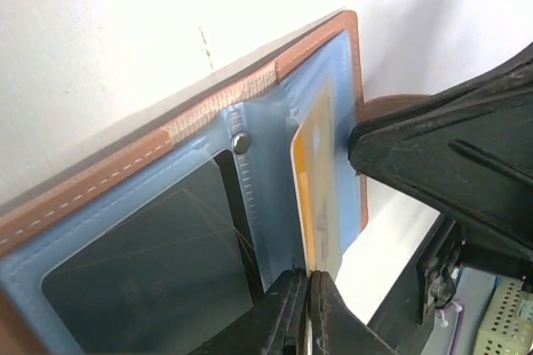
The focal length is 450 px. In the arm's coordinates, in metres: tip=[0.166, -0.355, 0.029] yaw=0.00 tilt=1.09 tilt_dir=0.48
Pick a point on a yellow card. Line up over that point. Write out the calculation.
Yellow card: at (313, 142)
Spot straight below the gripper: (285, 266)
Offset right in the image ≈ 0.010 m
Offset up in the image ≈ 0.042 m
Image right, in the arm's axes = (cos(yaw), sin(yaw)) = (cos(0.00), sin(0.00)) = (1.000, 0.000)
Image up, in the arm's axes = (-sin(yaw), cos(yaw)) = (0.000, 1.000)
Move = offset right × image right + offset up × image up = 0.010 × (1.000, 0.000) + 0.042 × (0.000, 1.000) = (0.010, 0.042) m
New position = tip + move = (0.166, -0.355) + (0.010, 0.042) = (0.176, -0.313) m
Distance to move = √(0.010² + 0.042²) = 0.043 m
Lined up to begin with (within 0.02 m)? 0.043 ≥ 0.02, so no
